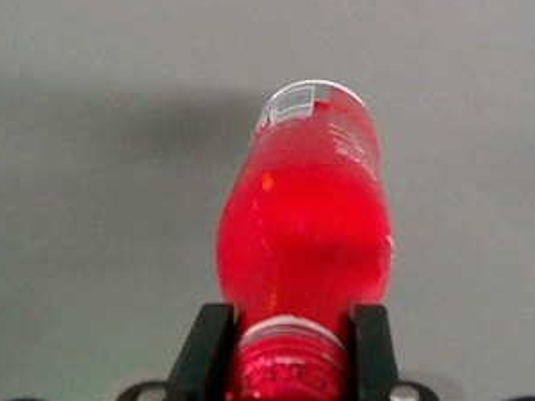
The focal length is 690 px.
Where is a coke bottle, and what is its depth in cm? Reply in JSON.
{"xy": [302, 232], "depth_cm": 16.1}
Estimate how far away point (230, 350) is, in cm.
14.1
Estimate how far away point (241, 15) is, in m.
0.459
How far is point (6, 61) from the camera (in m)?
0.458
